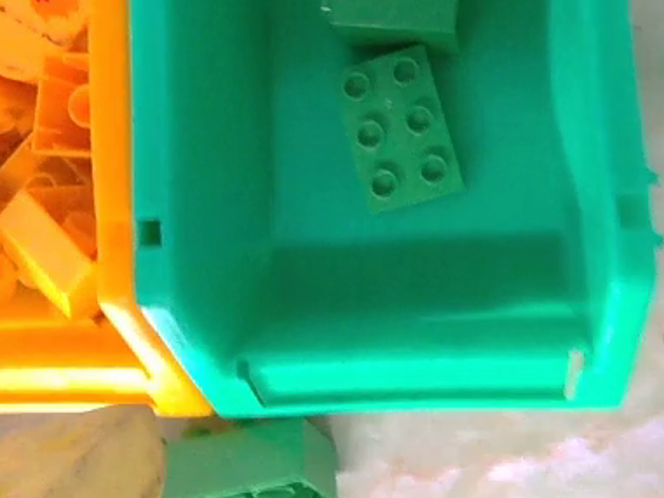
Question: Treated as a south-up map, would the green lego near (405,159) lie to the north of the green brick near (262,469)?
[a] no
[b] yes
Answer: a

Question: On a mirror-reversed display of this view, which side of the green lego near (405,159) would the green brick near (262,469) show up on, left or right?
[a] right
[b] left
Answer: a

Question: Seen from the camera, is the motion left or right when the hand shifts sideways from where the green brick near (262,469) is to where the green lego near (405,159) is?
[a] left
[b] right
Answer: b

